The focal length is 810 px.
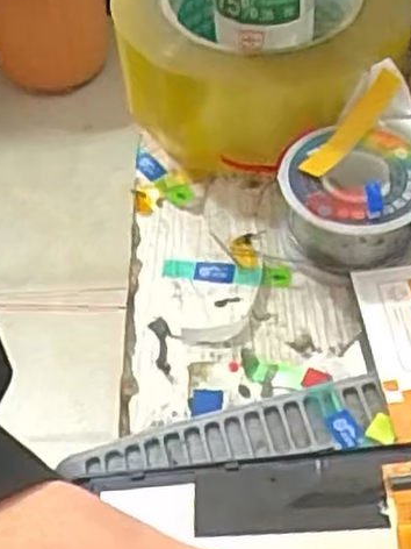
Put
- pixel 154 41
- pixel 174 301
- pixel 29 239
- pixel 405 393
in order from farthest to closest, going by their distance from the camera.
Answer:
pixel 29 239 > pixel 154 41 > pixel 174 301 > pixel 405 393

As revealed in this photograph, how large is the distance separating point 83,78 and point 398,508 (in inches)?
58.73

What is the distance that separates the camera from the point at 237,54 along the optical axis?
315 mm

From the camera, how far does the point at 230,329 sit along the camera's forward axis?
0.931 feet

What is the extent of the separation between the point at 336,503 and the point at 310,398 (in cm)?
4.2

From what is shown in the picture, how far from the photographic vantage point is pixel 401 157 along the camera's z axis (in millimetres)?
295

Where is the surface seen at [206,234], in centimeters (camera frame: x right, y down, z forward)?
(0.0, -1.6, 31.7)

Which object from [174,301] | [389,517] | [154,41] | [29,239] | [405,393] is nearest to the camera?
[389,517]

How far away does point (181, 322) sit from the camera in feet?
0.943

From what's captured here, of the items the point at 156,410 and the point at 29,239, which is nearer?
the point at 156,410

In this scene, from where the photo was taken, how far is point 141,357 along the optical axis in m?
0.281

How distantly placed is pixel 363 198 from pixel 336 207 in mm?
10

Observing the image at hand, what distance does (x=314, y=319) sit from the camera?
0.287 meters

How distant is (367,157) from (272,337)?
75 millimetres

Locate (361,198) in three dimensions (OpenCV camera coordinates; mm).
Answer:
(54, -26, 276)

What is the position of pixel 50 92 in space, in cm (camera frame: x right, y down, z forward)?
(-31.1, -36.5, 163.7)

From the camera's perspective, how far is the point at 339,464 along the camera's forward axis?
0.233 meters

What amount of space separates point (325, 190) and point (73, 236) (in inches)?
41.67

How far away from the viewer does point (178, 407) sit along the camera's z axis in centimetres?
26.9

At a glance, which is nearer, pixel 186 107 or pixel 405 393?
pixel 405 393

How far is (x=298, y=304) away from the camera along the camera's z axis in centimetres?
29.2
